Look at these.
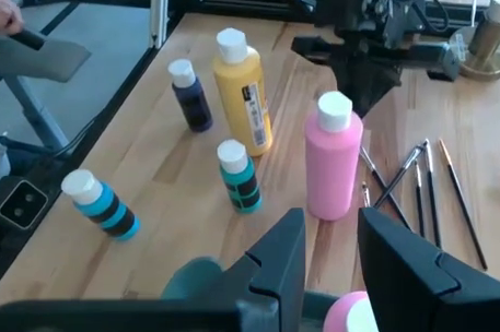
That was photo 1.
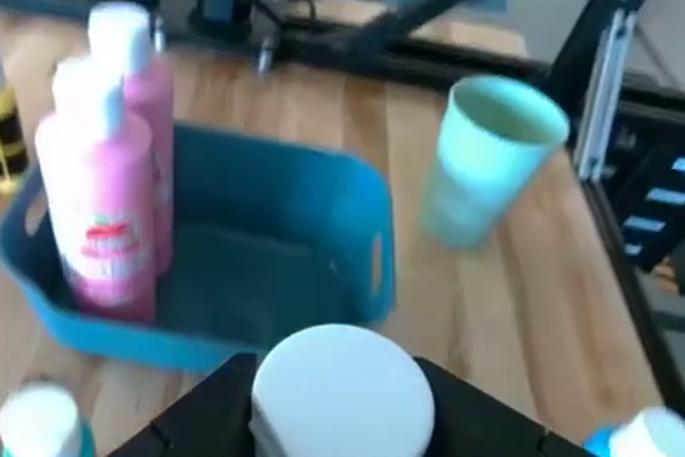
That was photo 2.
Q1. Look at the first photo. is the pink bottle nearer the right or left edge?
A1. right

